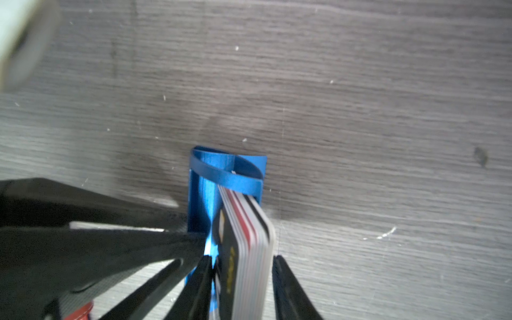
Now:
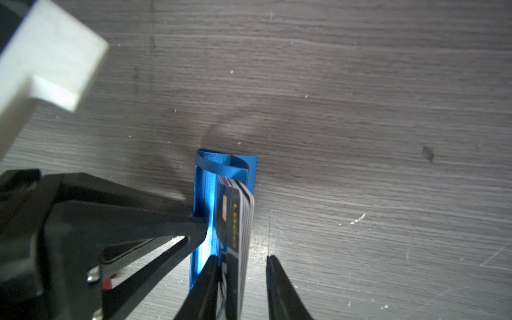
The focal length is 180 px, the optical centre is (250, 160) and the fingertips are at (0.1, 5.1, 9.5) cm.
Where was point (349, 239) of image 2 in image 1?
[375, 256]
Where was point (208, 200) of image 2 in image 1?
[206, 211]
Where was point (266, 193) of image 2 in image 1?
[276, 201]
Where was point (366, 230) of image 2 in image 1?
[396, 246]
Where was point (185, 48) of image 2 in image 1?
[177, 16]
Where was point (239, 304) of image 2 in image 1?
out of view
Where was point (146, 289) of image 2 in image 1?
out of view
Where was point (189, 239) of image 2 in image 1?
[182, 262]
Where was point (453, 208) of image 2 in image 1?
[504, 223]
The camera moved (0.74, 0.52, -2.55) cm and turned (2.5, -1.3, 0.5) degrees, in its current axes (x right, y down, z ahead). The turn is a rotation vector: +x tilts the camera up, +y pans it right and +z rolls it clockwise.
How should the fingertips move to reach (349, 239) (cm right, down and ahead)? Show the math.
In image 1: (375, 256)
Lens distortion: small
Corrected for the turn = (375, 256) rotated by (-2.5, 1.3, -0.5) degrees = (385, 267)
Disparity in x = 385 − 349 = 36 px
Pixels from centre = 385 − 250 = 135 px
Depth = (focal length × move right − pixels from centre × move ahead) ÷ disparity = (180 × 0.74 − 135 × (-2.55)) ÷ 36 = (133.2 − (-344.25)) ÷ 36 = 477.45 ÷ 36 = 13.3 cm
Right of the camera ≈ 7.4 cm
Down from the camera ≈ 5.4 cm
Offset = (right, down, depth) − fingertips = (7.4, 5.4, 13.3) − (0.1, 5.1, 9.5) = (7.3, 0.3, 3.8) cm
Would the fingertips close on that exact spot? no
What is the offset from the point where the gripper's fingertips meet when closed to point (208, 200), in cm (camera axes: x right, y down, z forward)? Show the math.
In image 1: (206, 211)
Lens distortion: small
Corrected for the turn = (206, 211) rotated by (-2.5, 1.3, -0.5) degrees = (210, 220)
Disparity in y = 220 − 200 = 20 px
Pixels from centre = 220 − 160 = 60 px
Depth = (focal length × move down − pixels from centre × move ahead) ÷ disparity = (180 × 0.52 − 60 × (-2.55)) ÷ 20 = (93.6 − (-153)) ÷ 20 = 246.6 ÷ 20 = 12.3 cm
Right of the camera = (x − centre x) × depth ÷ focal length = (208 − 250) × 12.3 ÷ 180 = -2.9 cm
Down from the camera = (y − centre y) × depth ÷ focal length = (200 − 160) × 12.3 ÷ 180 = 2.7 cm
Offset = (right, down, depth) − fingertips = (-2.9, 2.7, 12.3) − (0.1, 5.1, 9.5) = (-3.0, -2.4, 2.8) cm
Would the fingertips close on that exact spot? no
